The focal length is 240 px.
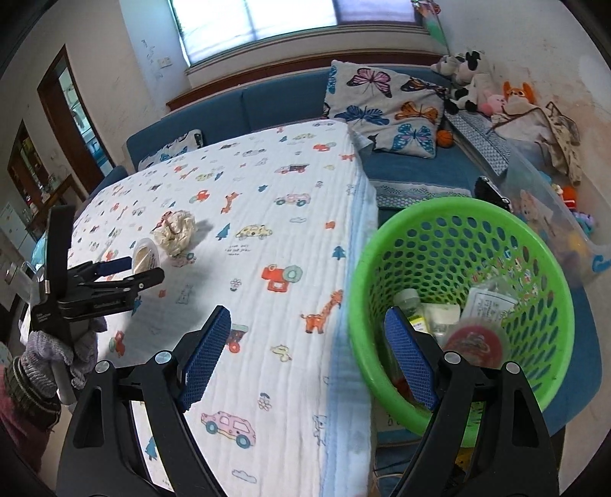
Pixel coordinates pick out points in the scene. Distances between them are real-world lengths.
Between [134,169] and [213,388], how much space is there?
6.344ft

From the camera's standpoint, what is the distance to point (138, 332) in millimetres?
221

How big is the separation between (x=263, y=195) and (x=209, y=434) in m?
0.315

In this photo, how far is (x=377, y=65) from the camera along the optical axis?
0.988 meters

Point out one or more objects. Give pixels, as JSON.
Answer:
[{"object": "green basket", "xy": [550, 267]}]

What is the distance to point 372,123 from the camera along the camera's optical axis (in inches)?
36.55

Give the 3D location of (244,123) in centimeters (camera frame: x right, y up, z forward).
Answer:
(-35.7, 70.0, 117.7)

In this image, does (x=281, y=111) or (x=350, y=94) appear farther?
(x=281, y=111)

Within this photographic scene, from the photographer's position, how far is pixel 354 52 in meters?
1.052

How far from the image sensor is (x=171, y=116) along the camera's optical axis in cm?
117.0

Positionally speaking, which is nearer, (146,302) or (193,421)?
(193,421)

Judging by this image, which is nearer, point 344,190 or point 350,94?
point 344,190

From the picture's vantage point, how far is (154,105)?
47.61 inches

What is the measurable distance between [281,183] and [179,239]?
174 mm

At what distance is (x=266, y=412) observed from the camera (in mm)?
153

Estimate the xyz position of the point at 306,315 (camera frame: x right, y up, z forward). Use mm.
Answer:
(-1, -61, 205)

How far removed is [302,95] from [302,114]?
0.338 ft

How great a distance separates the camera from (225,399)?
16.4 cm
